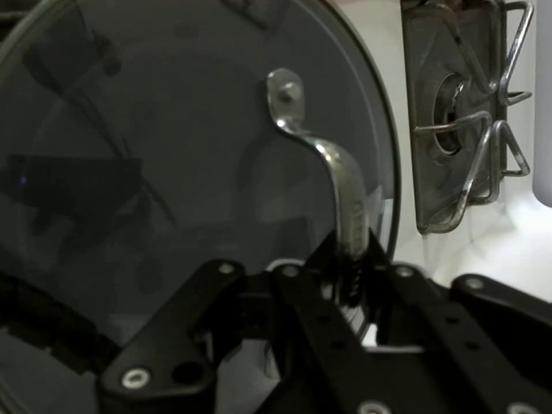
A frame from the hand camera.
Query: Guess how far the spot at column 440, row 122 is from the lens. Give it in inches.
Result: About 17.2in.
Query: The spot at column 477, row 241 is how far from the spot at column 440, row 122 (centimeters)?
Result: About 17.4cm.
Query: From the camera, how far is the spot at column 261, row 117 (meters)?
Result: About 0.189m.
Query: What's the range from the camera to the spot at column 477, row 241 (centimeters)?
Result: About 52.2cm.
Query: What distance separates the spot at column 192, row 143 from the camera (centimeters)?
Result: About 17.8cm.
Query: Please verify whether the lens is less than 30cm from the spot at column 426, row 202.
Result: Nope.
